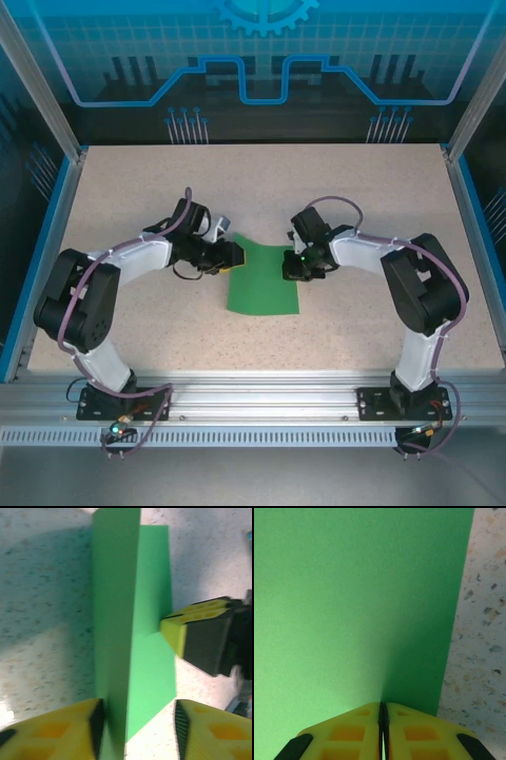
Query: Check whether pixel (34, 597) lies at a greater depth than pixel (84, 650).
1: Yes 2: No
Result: 2
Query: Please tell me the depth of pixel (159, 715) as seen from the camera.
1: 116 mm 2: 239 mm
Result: 2
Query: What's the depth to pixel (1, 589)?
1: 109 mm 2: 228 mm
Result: 1
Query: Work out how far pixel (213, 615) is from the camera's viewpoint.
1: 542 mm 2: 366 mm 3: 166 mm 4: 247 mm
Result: 3
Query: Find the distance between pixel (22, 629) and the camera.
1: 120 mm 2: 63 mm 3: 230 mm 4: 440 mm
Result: 1
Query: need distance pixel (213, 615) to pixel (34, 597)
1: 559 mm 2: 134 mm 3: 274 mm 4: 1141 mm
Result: 2
